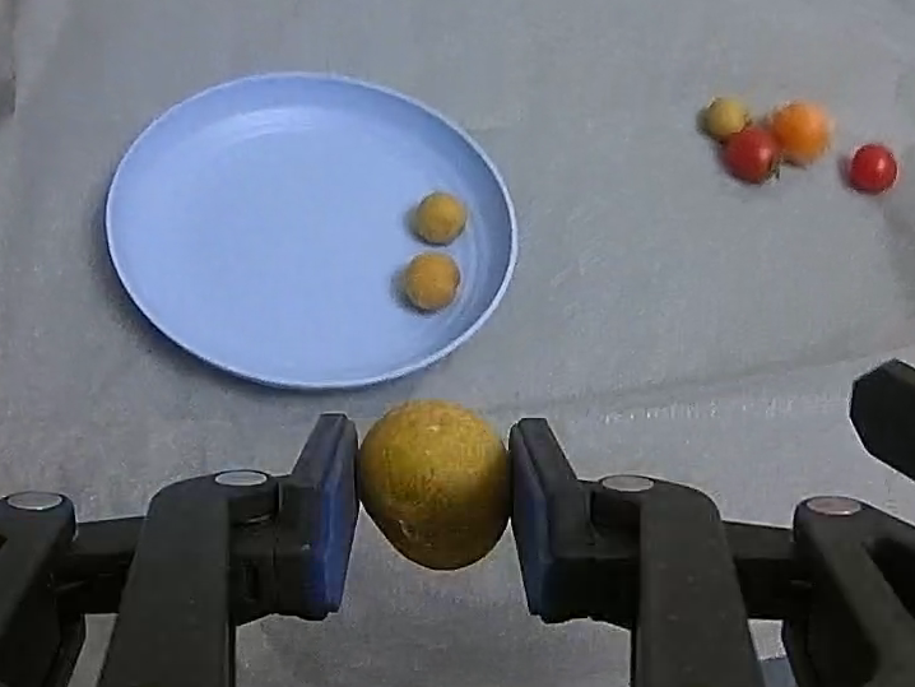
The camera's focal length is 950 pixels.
**Question:** Suppose the left side of the image were blacked out. Would the part of the blue plate at pixel x=263, y=238 be hidden?
**Answer:** yes

**Question:** If the hand sits mid-frame, which side of it, right or left, has less room to spare because of the blue plate at pixel x=263, y=238?
**Answer:** left

